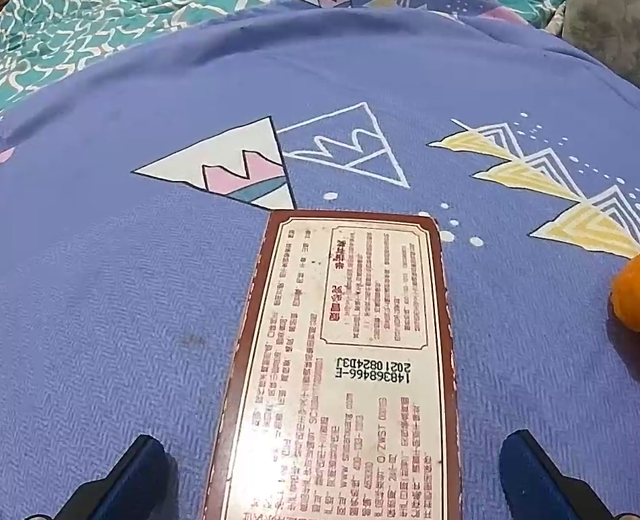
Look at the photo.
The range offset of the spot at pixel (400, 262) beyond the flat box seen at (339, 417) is three centimetres.
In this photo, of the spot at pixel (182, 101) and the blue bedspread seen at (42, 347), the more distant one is the spot at pixel (182, 101).
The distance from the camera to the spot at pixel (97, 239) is eighteen centimetres.
